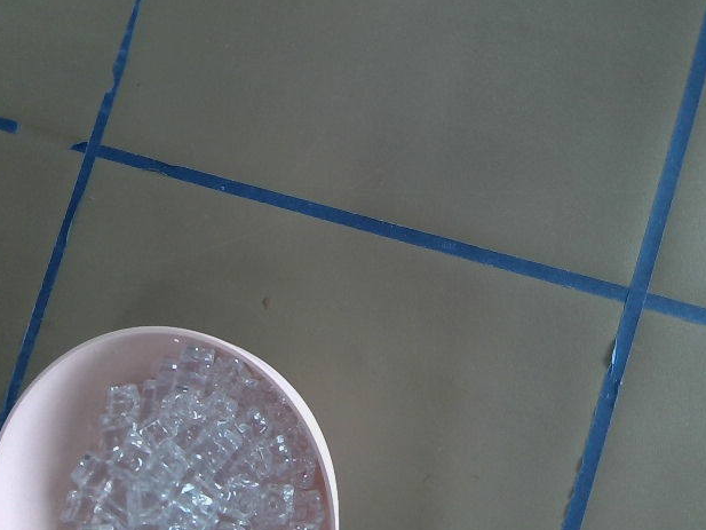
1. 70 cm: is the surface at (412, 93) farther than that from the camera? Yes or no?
no
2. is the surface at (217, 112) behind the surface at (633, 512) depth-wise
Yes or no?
yes
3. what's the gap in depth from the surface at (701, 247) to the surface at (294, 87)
about 5.3 cm
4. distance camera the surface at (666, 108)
about 34.3 cm
